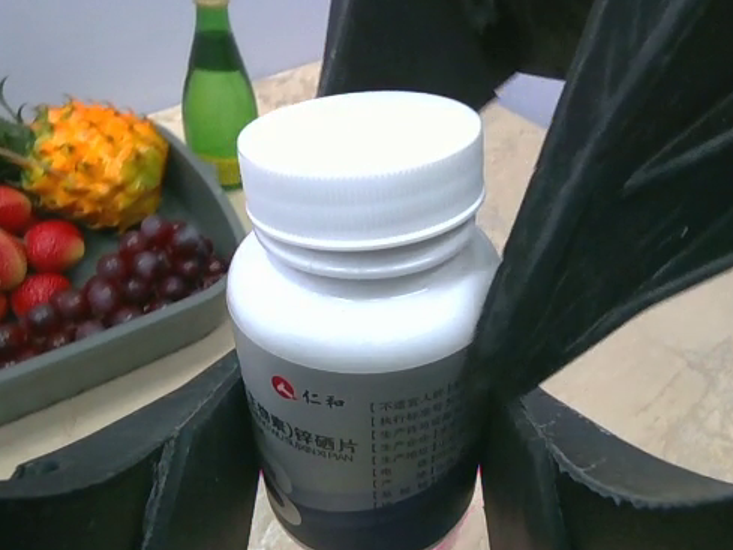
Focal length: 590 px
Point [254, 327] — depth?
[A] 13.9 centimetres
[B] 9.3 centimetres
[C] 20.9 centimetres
[B] 9.3 centimetres

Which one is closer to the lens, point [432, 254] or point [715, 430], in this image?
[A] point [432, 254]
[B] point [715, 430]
[A] point [432, 254]

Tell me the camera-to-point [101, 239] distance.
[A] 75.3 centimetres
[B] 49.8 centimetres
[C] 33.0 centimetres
[B] 49.8 centimetres

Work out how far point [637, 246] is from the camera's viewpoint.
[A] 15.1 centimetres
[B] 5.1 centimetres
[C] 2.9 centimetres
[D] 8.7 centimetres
[D] 8.7 centimetres

